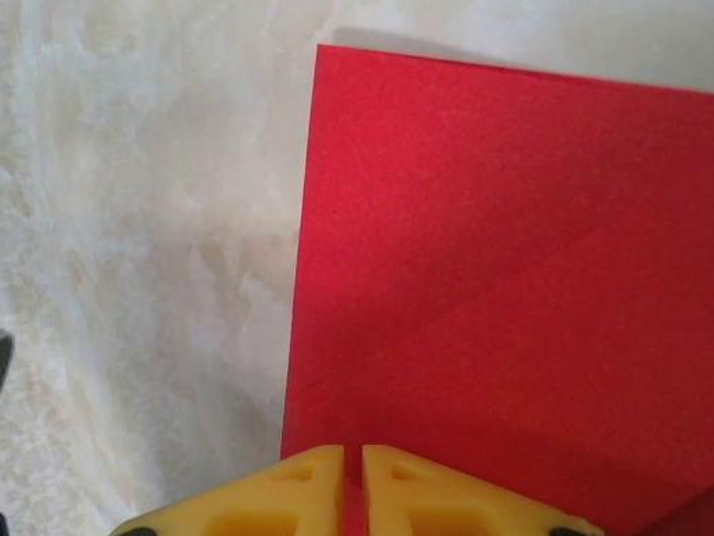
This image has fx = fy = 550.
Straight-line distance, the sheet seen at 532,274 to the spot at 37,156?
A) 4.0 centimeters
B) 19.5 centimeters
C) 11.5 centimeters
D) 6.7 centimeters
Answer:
B
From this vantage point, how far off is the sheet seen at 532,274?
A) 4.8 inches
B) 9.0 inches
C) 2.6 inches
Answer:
C
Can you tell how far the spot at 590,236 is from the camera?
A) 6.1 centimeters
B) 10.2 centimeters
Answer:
A
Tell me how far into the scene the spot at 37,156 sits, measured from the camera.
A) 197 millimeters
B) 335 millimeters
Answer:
A
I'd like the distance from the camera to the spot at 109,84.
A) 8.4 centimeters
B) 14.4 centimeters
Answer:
B
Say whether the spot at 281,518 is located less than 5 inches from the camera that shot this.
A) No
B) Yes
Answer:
B
